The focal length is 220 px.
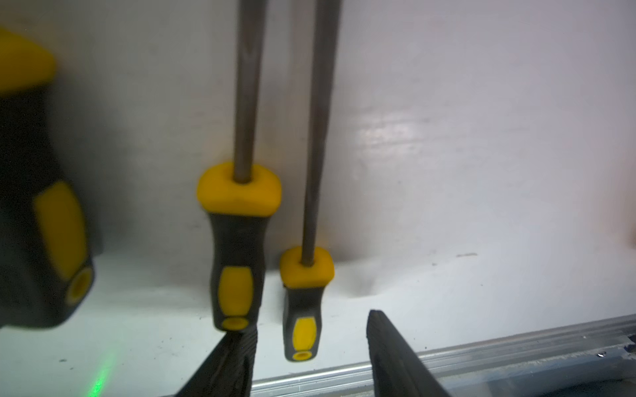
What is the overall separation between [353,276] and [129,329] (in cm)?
9.5

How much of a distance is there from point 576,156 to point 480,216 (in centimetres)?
2.9

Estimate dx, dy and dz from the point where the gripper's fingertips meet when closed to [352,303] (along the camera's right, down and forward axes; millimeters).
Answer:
(17, -3, 9)

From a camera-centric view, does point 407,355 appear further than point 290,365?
No

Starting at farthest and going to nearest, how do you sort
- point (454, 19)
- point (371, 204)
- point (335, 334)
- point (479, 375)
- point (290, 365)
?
point (479, 375)
point (290, 365)
point (335, 334)
point (371, 204)
point (454, 19)

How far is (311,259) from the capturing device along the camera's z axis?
0.235 feet

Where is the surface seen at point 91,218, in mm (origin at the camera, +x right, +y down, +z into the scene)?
(-56, 5, 56)

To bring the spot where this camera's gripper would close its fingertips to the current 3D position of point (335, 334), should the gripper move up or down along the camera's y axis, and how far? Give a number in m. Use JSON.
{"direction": "down", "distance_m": 0.022}

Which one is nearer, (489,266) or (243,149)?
(243,149)

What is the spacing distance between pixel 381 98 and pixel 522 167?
51mm

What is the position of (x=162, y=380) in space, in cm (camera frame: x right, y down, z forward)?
(-9.2, 10.5, 13.4)

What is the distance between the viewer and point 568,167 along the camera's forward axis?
2.65 inches

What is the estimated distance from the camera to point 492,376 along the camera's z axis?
0.254 metres

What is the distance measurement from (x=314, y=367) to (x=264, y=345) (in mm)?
58

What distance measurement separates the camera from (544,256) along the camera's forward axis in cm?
10.1

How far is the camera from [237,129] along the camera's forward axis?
0.046 meters

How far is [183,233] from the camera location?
0.064 m

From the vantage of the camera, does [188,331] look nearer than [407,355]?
No

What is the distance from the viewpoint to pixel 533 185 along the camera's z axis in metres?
0.070

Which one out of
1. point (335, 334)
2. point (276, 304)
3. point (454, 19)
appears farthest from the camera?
point (335, 334)

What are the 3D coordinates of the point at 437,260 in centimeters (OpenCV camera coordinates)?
(5.0, 2.5, 9.1)

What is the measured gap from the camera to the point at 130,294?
78mm

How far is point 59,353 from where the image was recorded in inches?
3.83

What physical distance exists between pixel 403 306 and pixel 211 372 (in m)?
0.091

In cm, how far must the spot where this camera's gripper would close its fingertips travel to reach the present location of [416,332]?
8.4

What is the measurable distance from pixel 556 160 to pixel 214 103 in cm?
9.4

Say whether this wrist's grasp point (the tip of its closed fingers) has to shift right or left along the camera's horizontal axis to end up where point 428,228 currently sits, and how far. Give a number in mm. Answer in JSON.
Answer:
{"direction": "right", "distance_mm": 39}
